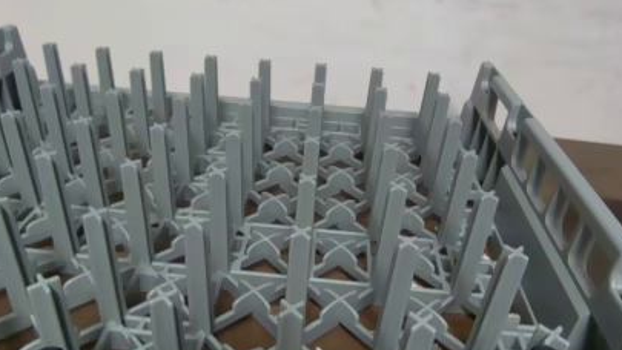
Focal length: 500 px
In this photo, of the spot at pixel <83, 247> and the spot at pixel <612, 135>, the more distant one is the spot at pixel <612, 135>.
Along the camera's viewing axis, the spot at pixel <605, 48> is fifty-four centimetres out.
The spot at pixel <255, 269> has a depth from the camera of thirty-four centimetres.
The estimated depth of the spot at pixel <102, 141> from the camera is forty-eight centimetres.
The range from the camera to the spot at pixel <499, 203> is forty centimetres.
